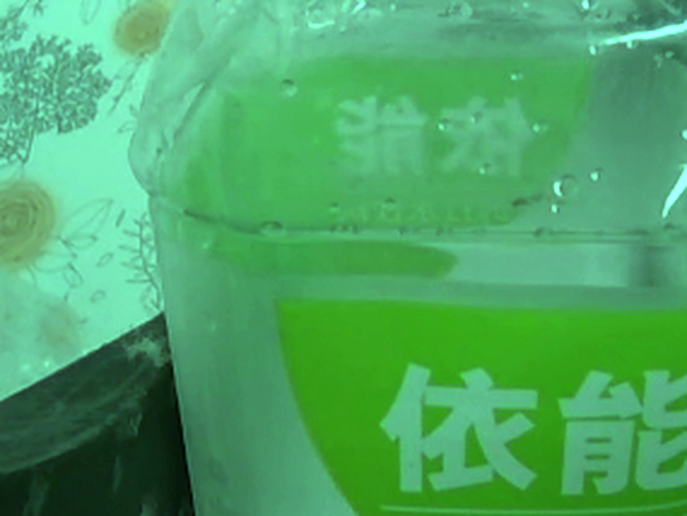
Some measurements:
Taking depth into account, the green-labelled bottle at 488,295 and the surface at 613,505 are 22 mm apart.
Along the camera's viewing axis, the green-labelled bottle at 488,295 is 68 mm out.
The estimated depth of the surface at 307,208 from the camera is 69 mm.
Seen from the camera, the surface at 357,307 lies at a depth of 70 mm.
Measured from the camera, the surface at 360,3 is 69 mm away.
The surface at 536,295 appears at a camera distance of 68 mm.
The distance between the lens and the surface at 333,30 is 69 mm.
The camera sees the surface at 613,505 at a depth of 76 mm.
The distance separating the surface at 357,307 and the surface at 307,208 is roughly 8 mm.
